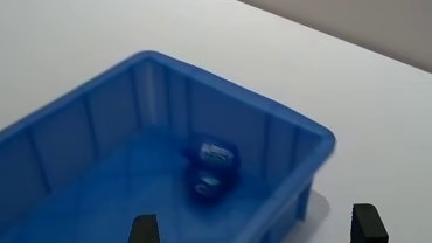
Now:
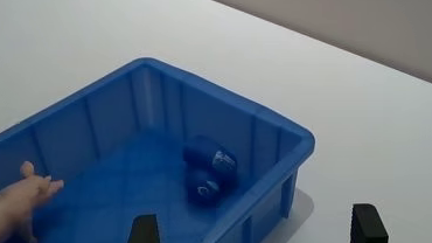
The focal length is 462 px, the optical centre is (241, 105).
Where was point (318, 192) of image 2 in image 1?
[334, 193]
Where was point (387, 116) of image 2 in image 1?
[397, 111]
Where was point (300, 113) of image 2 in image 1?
[308, 109]
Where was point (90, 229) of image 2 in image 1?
[93, 236]
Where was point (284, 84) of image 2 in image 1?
[289, 78]
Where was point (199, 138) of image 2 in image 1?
[207, 137]
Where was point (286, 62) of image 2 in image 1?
[290, 55]
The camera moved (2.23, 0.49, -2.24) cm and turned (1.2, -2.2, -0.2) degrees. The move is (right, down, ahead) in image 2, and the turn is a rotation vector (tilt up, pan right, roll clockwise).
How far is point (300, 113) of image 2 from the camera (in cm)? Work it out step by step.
Match in image 1: (308, 109)
Lens distortion: small
Corrected for the turn = (308, 109) rotated by (-1.2, 2.2, 0.2) degrees = (326, 119)
Shift in x = 326 − 300 = 26 px
Pixels from centre = 326 − 241 = 85 px
Depth = (focal length × move right − pixels from centre × move ahead) / shift = (462 × 2.23 − 85 × (-2.24)) / 26 = (1030.26 − (-190.4)) / 26 = 1220.66 / 26 = 46.9 cm
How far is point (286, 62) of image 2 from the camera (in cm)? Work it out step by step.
Match in image 1: (290, 55)
Lens distortion: small
Corrected for the turn = (290, 55) rotated by (-1.2, 2.2, 0.2) degrees = (308, 65)
Shift in x = 308 − 286 = 22 px
Pixels from centre = 308 − 241 = 67 px
Depth = (focal length × move right − pixels from centre × move ahead) / shift = (462 × 2.23 − 67 × (-2.24)) / 22 = (1030.26 − (-150.08)) / 22 = 1180.34 / 22 = 53.7 cm
